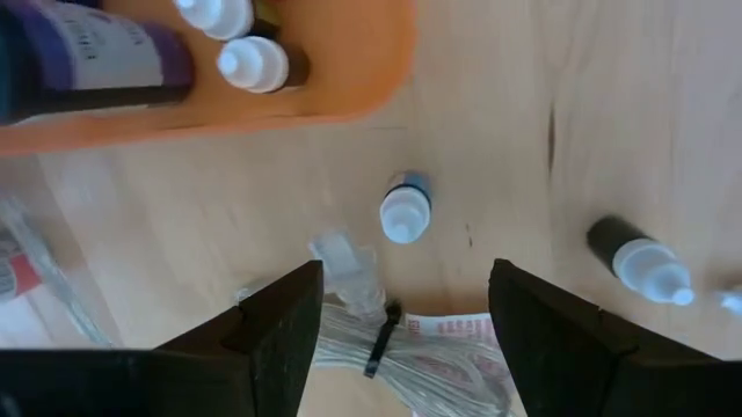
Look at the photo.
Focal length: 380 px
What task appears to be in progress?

Apparently picking up small bottles

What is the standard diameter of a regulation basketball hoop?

18 inches (about 46 cm)

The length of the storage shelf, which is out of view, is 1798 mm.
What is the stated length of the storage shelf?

1798 mm

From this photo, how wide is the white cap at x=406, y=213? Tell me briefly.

The physical width of the white cap at x=406, y=213 comes out to 1.6 cm.

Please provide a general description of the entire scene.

Several small bottles with white tops are spread over a pale wooden surface, and an orange tray holding more bottles is at the upper left. A bundle of clear or whitish strands held by a black tie lies near the bottom. Two black gripper fingers extend into view from the lower edge.

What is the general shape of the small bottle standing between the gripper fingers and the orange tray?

Roughly cylindrical

